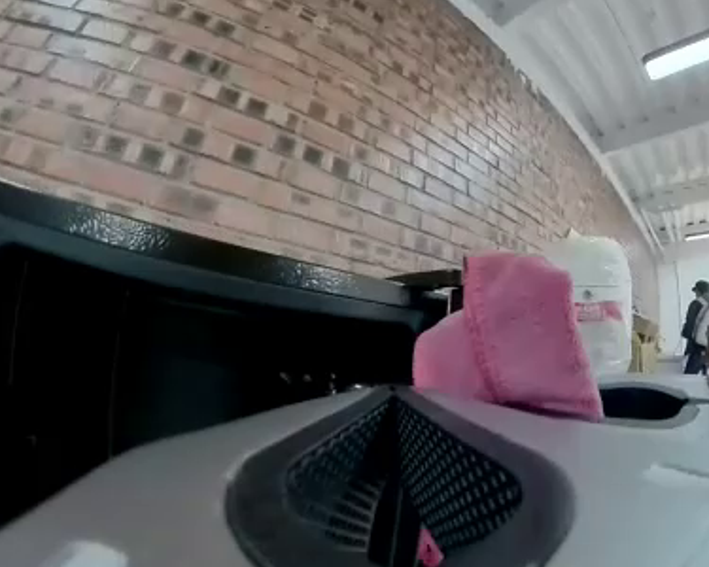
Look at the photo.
**which is nearer, the surface at x=180, y=426 or the surface at x=634, y=252**
The surface at x=180, y=426.

**closest to cam between the surface at x=258, y=2 and the surface at x=394, y=292?**
The surface at x=394, y=292.

**Tell me how much more distant the surface at x=407, y=84 is than the surface at x=138, y=188.**
Around 30.6 cm.

**What depth would a depth sensor at the camera report for the surface at x=312, y=446?**
Around 7.3 cm.

